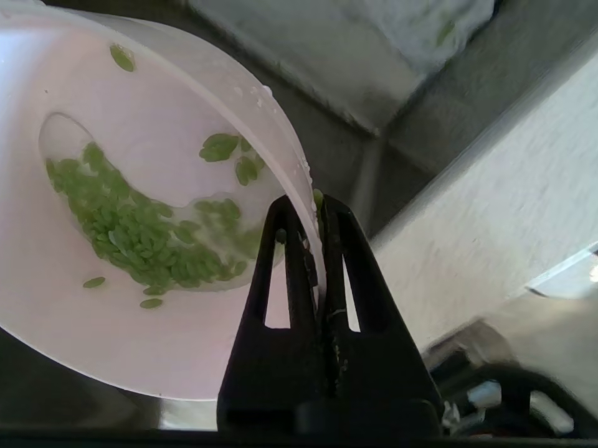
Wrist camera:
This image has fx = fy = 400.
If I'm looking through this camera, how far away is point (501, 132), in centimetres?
About 26.0 centimetres from the camera.
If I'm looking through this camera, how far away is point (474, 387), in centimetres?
About 37.2 centimetres from the camera.
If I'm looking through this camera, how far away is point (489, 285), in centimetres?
About 31.2 centimetres from the camera.
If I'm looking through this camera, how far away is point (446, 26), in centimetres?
About 39.7 centimetres from the camera.
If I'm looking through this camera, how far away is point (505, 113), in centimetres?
About 25.7 centimetres from the camera.
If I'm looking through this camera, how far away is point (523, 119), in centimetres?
About 24.9 centimetres from the camera.
